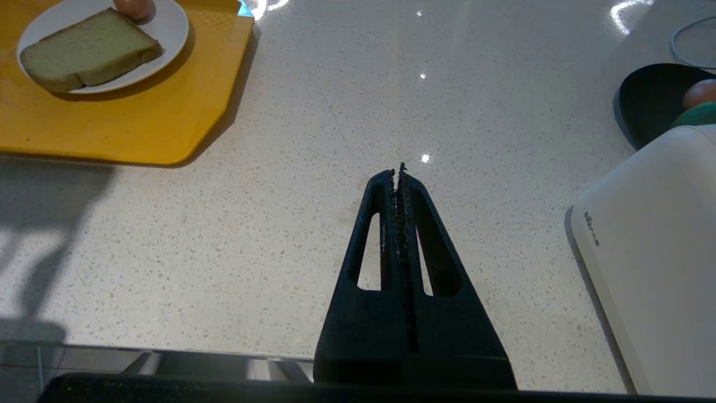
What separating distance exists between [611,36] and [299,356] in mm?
607

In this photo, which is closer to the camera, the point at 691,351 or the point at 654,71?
the point at 691,351

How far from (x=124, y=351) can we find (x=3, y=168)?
24.4 cm

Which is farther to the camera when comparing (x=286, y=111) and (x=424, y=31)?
(x=424, y=31)

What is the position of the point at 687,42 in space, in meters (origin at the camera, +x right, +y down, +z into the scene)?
(0.489, -0.240, 0.529)

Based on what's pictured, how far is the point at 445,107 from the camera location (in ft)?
1.444

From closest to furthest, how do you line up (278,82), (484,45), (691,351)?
(691,351)
(278,82)
(484,45)

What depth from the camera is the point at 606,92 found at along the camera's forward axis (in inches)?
18.60

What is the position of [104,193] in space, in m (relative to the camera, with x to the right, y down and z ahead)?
(-0.254, -0.010, 0.355)

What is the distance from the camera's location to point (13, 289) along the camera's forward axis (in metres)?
0.315

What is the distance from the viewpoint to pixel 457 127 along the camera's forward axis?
1.395ft

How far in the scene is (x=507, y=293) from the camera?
34.1 cm

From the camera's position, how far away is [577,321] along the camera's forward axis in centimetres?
33.2

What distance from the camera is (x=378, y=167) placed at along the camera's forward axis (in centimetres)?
39.2

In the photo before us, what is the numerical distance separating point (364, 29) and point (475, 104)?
0.594 ft

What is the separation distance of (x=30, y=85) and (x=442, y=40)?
1.697 feet

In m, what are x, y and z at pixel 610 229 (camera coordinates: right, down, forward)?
(0.213, 0.022, 0.302)

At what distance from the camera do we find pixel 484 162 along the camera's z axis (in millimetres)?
408

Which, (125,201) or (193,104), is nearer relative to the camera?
(125,201)

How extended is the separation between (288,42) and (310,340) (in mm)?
365

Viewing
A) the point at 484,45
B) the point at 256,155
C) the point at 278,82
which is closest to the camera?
the point at 256,155

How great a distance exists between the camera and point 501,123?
43.4cm

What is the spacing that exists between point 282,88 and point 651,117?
18.32 inches
